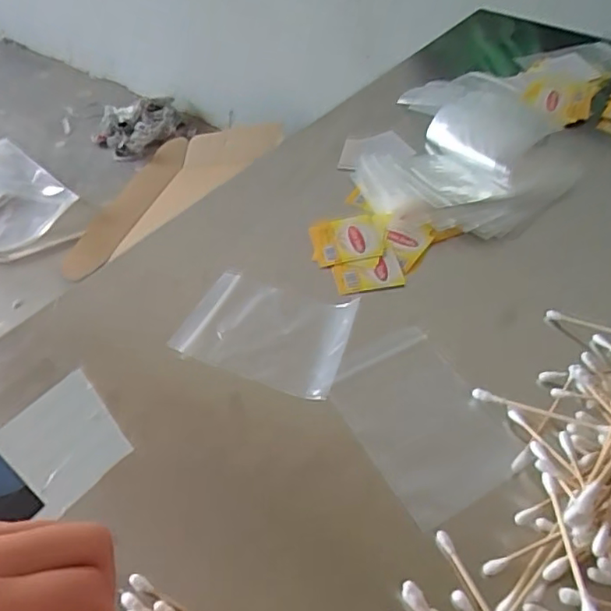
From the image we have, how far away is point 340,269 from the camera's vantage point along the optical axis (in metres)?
0.382

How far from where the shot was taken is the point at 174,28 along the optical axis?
4.011ft

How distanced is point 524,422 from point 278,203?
0.234 meters

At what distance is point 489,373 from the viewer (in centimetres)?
32.3

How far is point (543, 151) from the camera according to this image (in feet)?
1.445

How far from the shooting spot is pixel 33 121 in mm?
1384

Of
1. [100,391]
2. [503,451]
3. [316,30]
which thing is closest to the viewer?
[503,451]

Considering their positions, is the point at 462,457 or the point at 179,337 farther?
the point at 179,337

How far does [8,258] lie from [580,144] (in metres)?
0.970

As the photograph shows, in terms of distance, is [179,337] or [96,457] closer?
[96,457]

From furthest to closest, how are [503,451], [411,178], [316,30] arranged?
[316,30], [411,178], [503,451]

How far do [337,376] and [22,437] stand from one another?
16.9 centimetres

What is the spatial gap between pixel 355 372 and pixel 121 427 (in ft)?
0.420

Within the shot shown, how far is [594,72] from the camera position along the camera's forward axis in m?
0.546

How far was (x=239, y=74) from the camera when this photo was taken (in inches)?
53.43

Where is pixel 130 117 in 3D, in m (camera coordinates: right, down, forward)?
(-0.392, -0.421, 1.313)

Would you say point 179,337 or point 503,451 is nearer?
point 503,451

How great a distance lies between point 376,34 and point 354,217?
38.16 inches

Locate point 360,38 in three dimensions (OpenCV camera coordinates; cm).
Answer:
(11.3, -54.9, 120.7)

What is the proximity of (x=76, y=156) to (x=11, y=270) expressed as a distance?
0.394 metres

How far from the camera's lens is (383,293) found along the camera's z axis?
1.200 ft

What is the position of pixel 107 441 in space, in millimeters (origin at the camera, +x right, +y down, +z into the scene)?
(-102, 70, 302)

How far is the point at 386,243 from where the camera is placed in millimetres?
395
